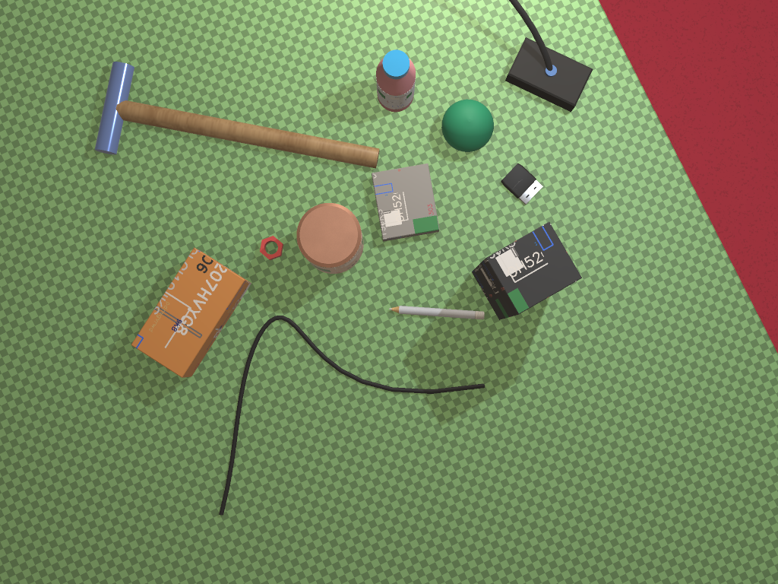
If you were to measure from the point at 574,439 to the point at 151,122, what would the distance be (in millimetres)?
645

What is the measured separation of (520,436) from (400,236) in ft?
0.934

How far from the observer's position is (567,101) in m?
1.333

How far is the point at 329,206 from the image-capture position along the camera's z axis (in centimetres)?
125.0

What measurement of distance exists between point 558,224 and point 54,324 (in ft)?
2.075

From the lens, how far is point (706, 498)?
134.1 cm

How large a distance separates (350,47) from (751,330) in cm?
60.5

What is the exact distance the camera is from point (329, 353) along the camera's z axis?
4.434 ft

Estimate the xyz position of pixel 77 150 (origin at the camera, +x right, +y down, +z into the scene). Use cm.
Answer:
(-38.6, -17.5, 136.5)

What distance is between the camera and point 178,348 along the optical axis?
1288mm

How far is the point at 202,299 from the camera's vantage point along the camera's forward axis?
50.83 inches

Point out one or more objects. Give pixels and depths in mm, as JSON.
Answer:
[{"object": "can", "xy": [330, 238], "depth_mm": 1248}, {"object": "box", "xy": [526, 272], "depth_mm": 1151}]

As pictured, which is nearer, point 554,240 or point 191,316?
point 554,240

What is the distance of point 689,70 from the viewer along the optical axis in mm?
2313

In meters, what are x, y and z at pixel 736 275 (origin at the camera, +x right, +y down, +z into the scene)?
(0.428, -0.020, 1.356)

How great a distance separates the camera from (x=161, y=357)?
4.224 feet

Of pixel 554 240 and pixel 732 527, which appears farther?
pixel 732 527

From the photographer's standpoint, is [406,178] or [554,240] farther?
[406,178]
